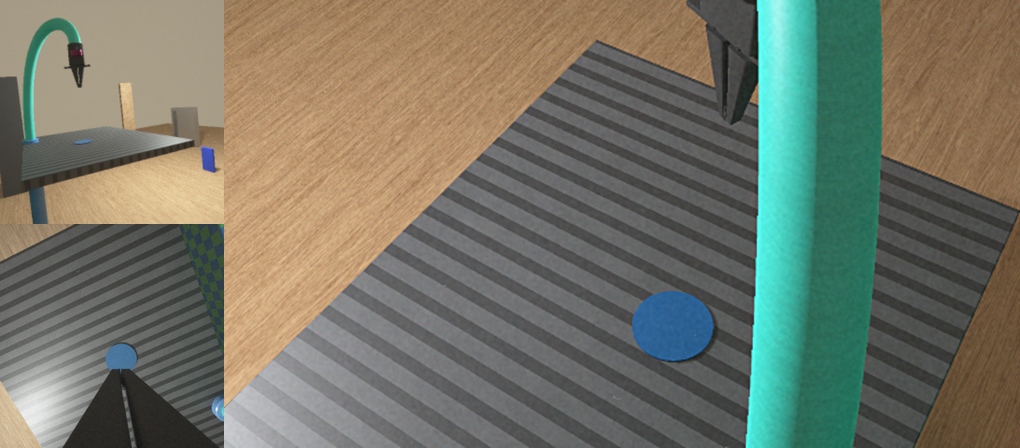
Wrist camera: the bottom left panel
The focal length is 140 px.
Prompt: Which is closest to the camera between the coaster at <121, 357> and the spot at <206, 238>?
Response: the coaster at <121, 357>

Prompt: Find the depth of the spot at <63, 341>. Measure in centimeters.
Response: 42.1 cm

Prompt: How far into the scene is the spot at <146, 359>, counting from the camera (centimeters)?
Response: 43.4 cm

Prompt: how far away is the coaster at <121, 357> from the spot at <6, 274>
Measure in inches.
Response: 15.8 in

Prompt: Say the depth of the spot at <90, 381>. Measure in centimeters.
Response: 44.2 cm

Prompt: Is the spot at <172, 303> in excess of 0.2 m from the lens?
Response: yes

